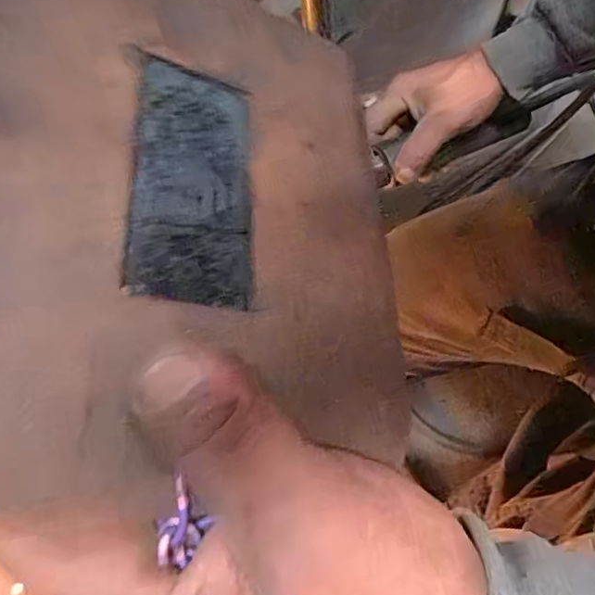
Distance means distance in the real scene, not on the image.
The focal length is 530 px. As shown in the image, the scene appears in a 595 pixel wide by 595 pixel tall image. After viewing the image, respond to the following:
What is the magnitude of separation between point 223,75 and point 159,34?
27 mm

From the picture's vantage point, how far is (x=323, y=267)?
0.654ft

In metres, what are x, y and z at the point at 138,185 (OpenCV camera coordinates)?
(-0.050, -0.037, 0.175)

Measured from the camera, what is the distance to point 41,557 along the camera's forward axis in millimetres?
138

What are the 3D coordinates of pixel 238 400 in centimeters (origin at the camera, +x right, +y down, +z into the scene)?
(-1.4, 2.5, 13.8)

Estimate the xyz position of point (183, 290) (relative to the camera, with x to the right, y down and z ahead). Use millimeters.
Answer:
(-35, -3, 172)

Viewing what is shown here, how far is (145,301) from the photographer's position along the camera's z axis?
160 mm

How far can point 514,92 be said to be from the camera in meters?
0.416

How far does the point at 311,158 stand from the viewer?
218 millimetres

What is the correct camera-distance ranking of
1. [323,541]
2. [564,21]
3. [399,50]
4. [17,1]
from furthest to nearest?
[399,50]
[564,21]
[17,1]
[323,541]

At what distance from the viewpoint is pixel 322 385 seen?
18.5 centimetres

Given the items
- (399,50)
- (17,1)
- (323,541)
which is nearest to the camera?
(323,541)

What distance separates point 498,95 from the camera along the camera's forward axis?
410 millimetres

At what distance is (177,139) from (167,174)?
16 mm

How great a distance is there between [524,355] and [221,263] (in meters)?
0.294

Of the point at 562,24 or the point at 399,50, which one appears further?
the point at 399,50

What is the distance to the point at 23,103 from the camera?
163 mm

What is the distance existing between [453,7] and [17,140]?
1.819ft

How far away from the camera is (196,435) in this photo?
0.442 ft

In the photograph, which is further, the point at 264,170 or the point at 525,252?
the point at 525,252

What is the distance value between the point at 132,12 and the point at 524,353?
0.340 meters

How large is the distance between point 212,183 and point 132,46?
58 millimetres

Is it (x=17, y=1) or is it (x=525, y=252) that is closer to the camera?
(x=17, y=1)
